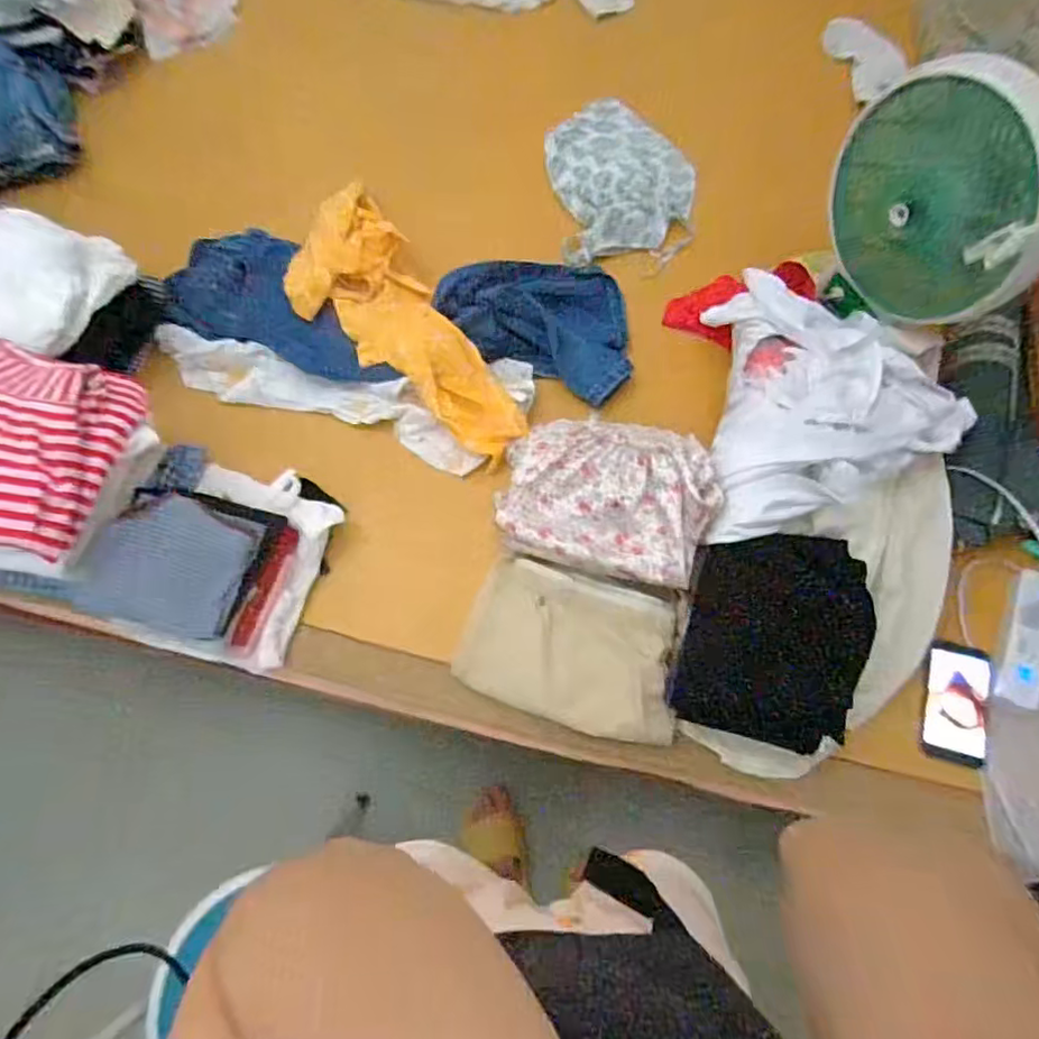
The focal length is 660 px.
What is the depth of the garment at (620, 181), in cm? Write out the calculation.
Edge pixels: (611, 98), (611, 257)
Real size across the line of sight ~ 26.0 cm
Apparent size = 257 - 98 = 159 px
Depth = focal length * real size / apparent size = 660 * 26.0 / 159 = 107.9 cm
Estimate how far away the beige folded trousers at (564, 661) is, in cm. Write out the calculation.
Edge pixels: (454, 657), (675, 722)
Real size across the line of sight ~ 28.3 cm
Apparent size = sqrt((675 - 454)**2 + (722 - 657)**2) = 230 px
Depth = focal length * real size / apparent size = 660 * 28.3 / 230 = 81.2 cm
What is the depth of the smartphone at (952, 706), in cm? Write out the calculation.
Edge pixels: (961, 645), (951, 762)
Real size across the line of sight ~ 14.0 cm
Apparent size = sqrt((961 - 951)**2 + (762 - 645)**2) = 117 px
Depth = focal length * real size / apparent size = 660 * 14.0 / 117 = 79.0 cm
